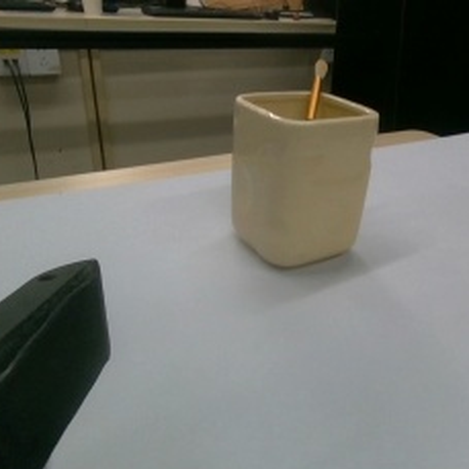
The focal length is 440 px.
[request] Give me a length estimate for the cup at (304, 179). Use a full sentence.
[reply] The estimated length of the cup at (304, 179) is 0.136 metres.
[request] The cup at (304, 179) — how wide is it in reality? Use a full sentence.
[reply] To fit around the cup at (304, 179), the fingers should spread 0.097 metres.
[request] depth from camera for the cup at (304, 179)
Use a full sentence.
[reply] From the viewpoint of this photo, the cup at (304, 179) is 0.282 metres away.
